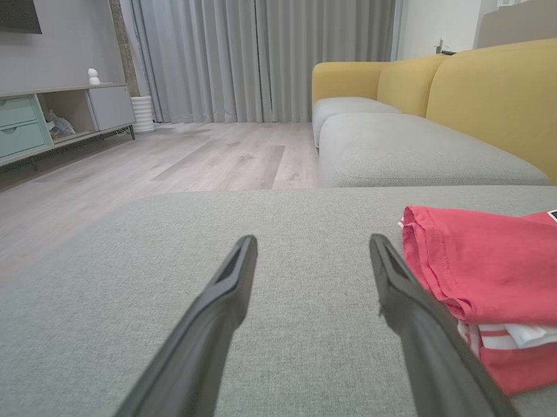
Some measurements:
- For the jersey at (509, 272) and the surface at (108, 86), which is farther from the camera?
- The surface at (108, 86)
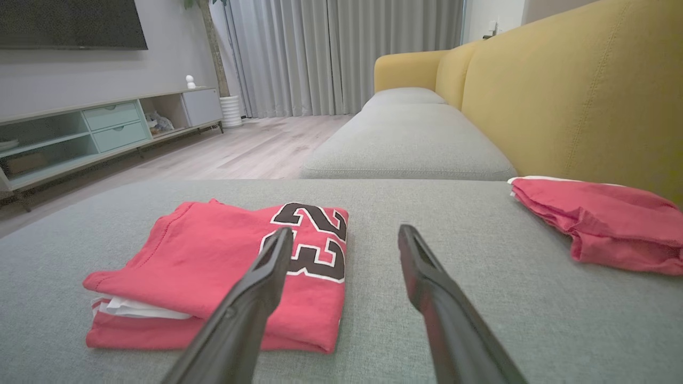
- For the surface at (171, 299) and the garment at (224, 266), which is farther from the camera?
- The garment at (224, 266)
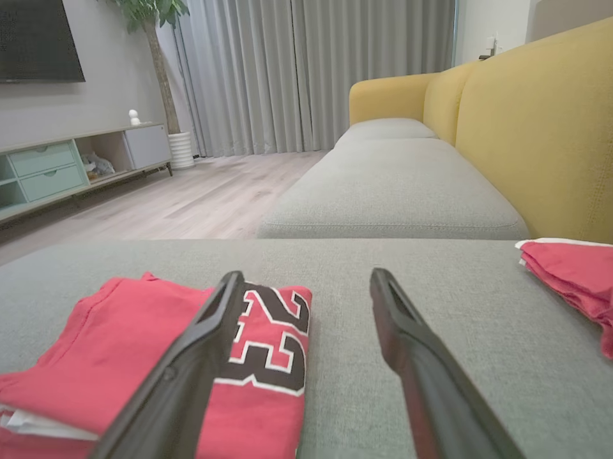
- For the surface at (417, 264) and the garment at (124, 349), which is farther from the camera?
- The surface at (417, 264)
